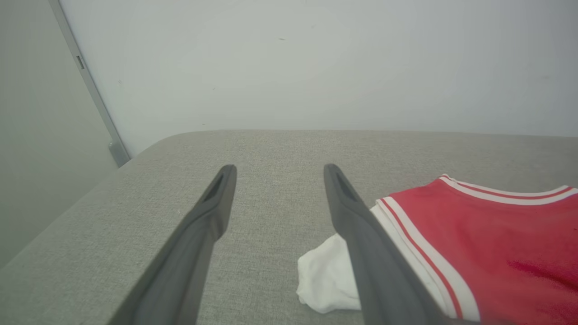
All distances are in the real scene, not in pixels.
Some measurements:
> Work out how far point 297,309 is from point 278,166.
19.3 cm
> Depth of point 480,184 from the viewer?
26.7 cm
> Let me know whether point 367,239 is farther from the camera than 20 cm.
no
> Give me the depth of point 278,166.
33.1 cm
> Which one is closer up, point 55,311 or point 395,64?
point 55,311
